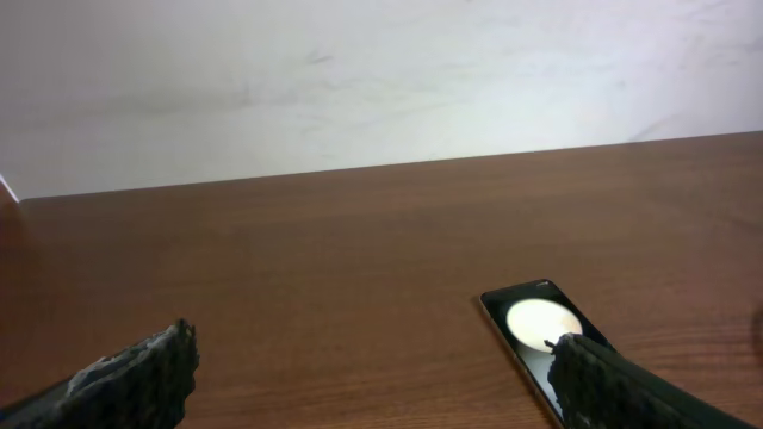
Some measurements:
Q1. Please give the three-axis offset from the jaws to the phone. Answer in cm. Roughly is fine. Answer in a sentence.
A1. You'd move 11 centimeters to the right, 15 centimeters down and 14 centimeters forward.

